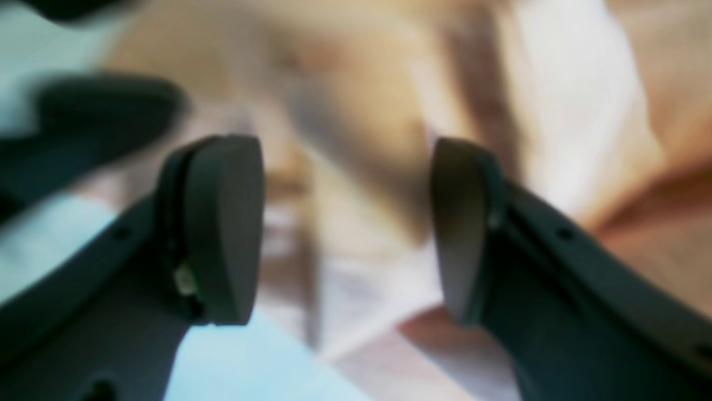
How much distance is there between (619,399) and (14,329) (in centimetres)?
8.0

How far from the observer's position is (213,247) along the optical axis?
3.20 inches

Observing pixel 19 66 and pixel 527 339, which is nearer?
pixel 527 339

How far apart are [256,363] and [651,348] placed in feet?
0.52

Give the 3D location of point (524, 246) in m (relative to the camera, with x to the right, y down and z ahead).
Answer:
(0.029, 0.008, 0.077)

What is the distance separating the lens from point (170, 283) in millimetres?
83

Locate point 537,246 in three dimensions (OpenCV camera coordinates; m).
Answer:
(0.031, 0.008, 0.076)

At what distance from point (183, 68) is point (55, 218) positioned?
95 millimetres

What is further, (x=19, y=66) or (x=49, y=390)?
(x=19, y=66)

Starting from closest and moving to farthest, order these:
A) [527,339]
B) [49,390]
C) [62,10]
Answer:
[49,390], [527,339], [62,10]

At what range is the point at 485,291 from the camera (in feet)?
0.29

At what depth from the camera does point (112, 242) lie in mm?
76

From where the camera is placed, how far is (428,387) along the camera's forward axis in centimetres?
17.1

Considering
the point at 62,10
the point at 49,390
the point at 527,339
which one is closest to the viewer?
the point at 49,390

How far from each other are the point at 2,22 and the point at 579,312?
0.25m

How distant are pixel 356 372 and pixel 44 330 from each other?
0.14m

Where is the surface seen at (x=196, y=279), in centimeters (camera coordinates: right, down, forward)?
(-3.0, 1.5, 8.3)

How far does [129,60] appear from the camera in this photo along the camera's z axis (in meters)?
0.17

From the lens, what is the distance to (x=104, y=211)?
0.19 meters

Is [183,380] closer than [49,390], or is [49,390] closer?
[49,390]

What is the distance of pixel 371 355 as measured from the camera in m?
0.17

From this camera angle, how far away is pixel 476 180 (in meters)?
0.09

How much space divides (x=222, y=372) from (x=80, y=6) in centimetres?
15.7
